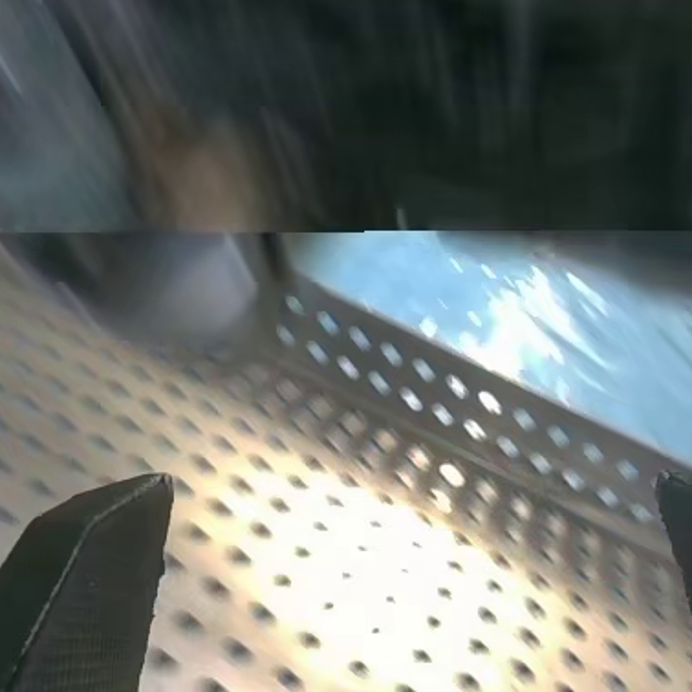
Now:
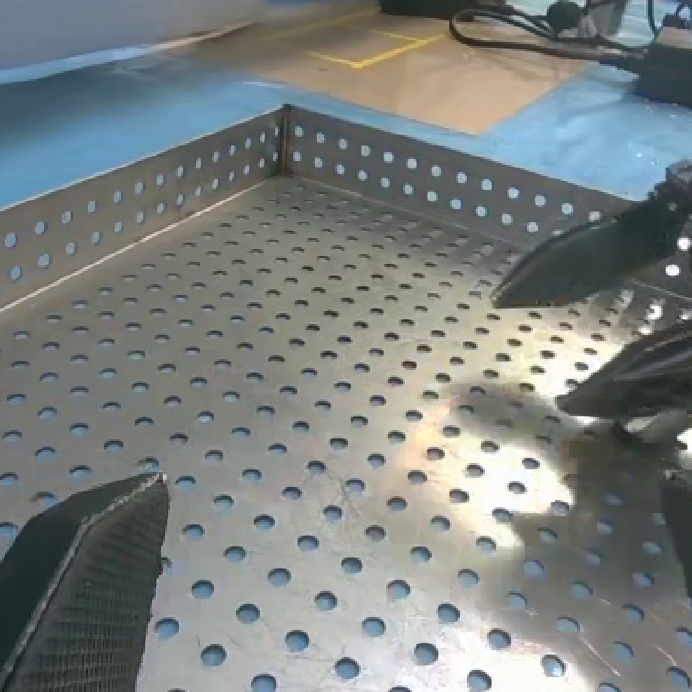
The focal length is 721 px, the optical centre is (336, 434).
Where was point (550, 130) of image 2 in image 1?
[375, 245]
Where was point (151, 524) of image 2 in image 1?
on the gripper
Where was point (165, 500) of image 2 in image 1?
on the gripper
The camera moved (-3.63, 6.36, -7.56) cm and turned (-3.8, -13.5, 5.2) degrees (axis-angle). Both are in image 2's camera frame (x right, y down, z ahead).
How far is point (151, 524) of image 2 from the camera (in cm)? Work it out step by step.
Match in image 1: it moves with the camera, so can't triangulate
Depth by eye: about 9.4 cm
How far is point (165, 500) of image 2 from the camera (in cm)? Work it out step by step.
Match in image 1: it moves with the camera, so can't triangulate
Depth by eye: about 9.9 cm
